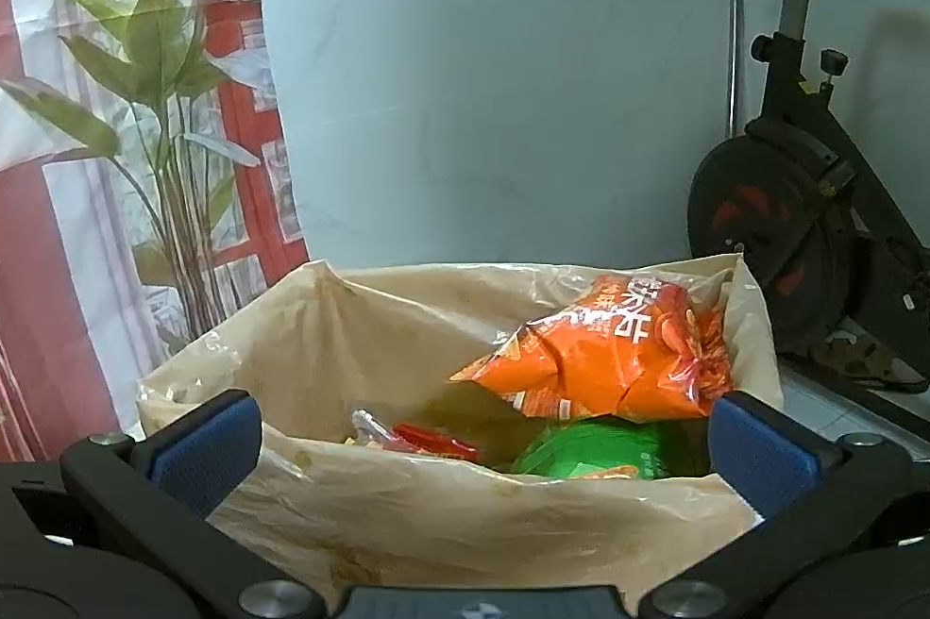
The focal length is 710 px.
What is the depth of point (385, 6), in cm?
122.8
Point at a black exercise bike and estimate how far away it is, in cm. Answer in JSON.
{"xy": [886, 210], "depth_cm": 107.9}
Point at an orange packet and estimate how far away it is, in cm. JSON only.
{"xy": [610, 351], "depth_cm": 30.7}
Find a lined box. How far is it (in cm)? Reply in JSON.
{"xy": [393, 507], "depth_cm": 25.9}
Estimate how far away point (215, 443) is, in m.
0.10
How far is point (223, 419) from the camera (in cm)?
10.8
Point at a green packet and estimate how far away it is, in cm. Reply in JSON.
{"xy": [600, 450], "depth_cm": 32.2}
